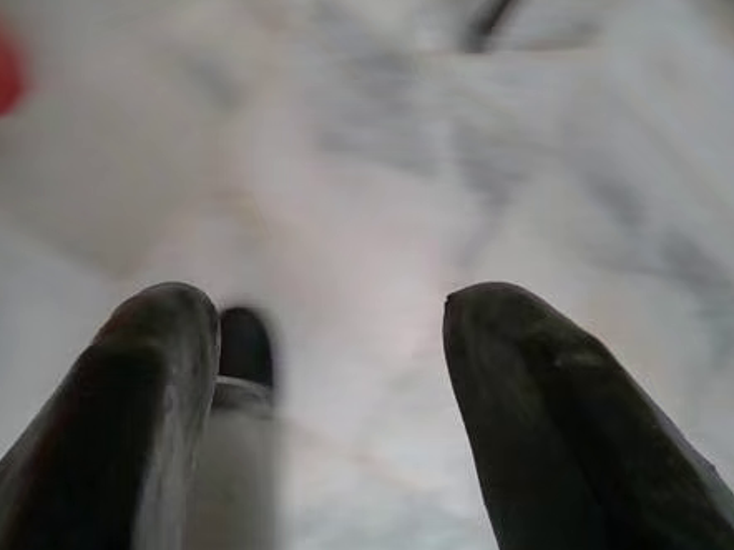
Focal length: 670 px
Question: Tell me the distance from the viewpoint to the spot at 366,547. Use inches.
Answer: 26.3 in

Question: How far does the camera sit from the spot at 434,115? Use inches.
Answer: 26.4 in

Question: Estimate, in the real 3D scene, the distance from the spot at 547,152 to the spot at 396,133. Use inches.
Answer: 6.3 in

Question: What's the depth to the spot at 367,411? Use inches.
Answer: 26.2 in

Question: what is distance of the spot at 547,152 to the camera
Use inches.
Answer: 27.5 in

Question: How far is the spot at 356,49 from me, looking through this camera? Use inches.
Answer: 25.9 in

